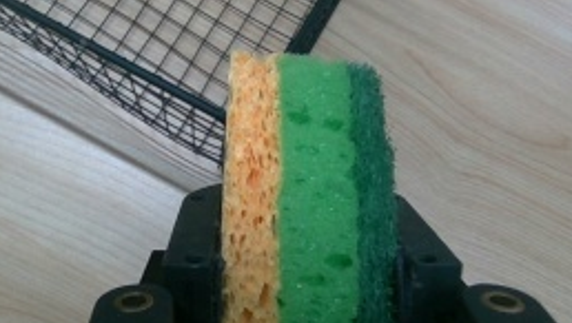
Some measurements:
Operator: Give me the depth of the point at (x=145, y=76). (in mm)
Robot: It's 159 mm away.
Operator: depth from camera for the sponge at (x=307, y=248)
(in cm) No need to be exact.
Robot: Its depth is about 7 cm.
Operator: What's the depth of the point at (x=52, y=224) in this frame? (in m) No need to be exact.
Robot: Roughly 0.21 m.
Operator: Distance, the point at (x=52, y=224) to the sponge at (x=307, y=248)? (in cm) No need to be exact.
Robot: It's about 18 cm.
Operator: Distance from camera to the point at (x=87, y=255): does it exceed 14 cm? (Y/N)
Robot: Y
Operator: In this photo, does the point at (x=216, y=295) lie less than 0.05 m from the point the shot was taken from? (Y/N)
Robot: N
